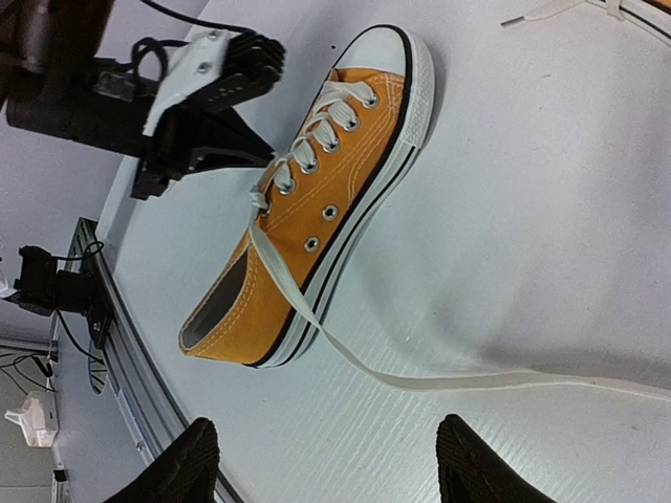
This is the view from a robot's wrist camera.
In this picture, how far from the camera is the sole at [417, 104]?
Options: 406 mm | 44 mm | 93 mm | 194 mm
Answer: 194 mm
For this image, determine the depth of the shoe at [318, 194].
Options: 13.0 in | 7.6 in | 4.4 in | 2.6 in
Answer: 7.6 in
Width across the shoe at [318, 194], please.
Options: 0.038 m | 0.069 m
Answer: 0.069 m
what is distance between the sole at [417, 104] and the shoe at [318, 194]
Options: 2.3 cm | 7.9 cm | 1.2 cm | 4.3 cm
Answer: 7.9 cm
